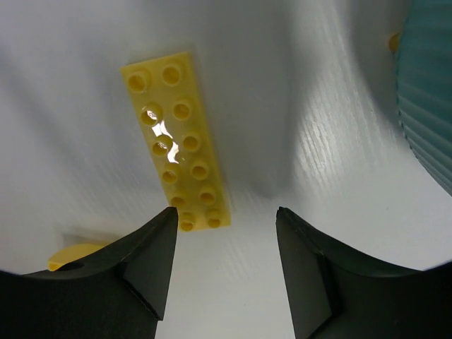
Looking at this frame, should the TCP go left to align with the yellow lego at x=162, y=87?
yes
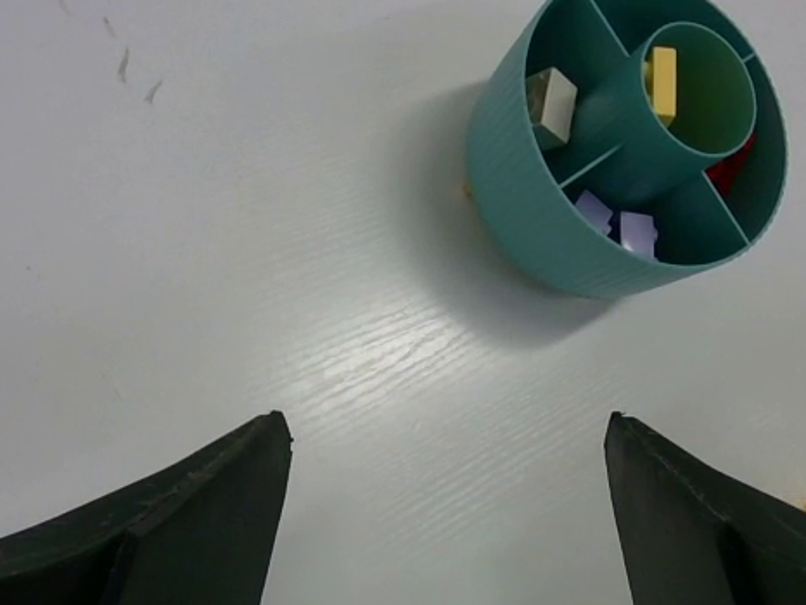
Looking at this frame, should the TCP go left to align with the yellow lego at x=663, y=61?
no
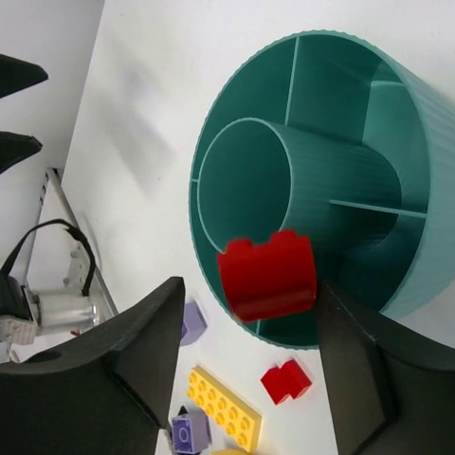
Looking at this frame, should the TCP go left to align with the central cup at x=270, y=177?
no
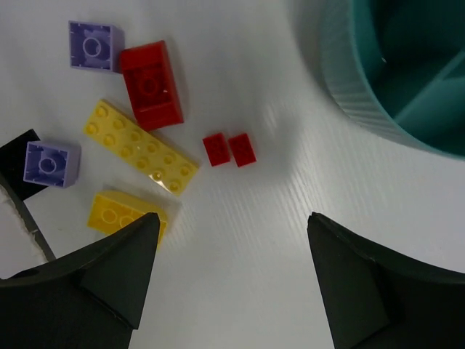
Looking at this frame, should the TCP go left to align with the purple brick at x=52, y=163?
yes
